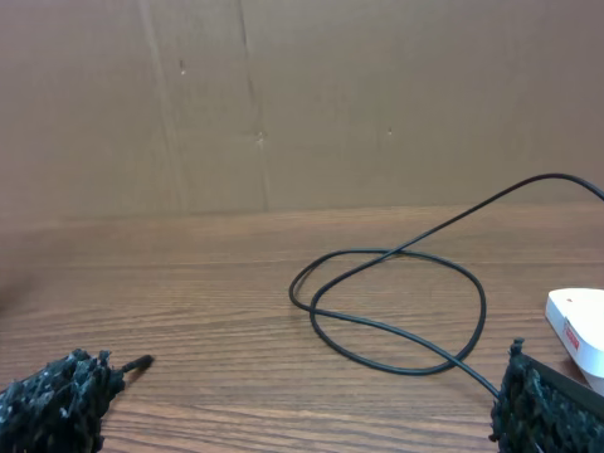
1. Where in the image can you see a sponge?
sponge not visible
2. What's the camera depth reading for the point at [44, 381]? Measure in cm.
7.5 centimeters
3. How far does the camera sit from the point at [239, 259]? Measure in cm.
52.8 centimeters
